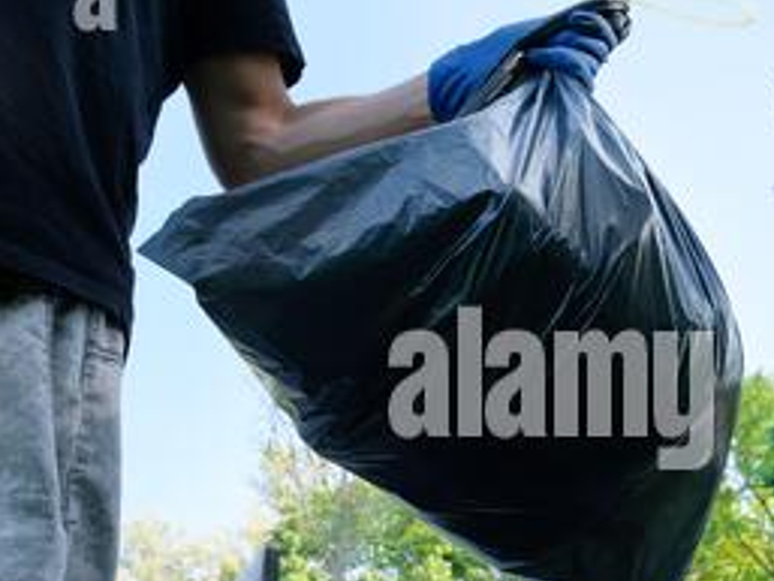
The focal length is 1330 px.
Operator: Does a 0.3 meters opening suffice to grasp the black trash bag across its width?
A. No B. Yes
Robot: A.
Operator: What's the depth of the blue glove in this frame?
A. 1.21 meters B. 0.62 meters C. 2.35 meters
Robot: A.
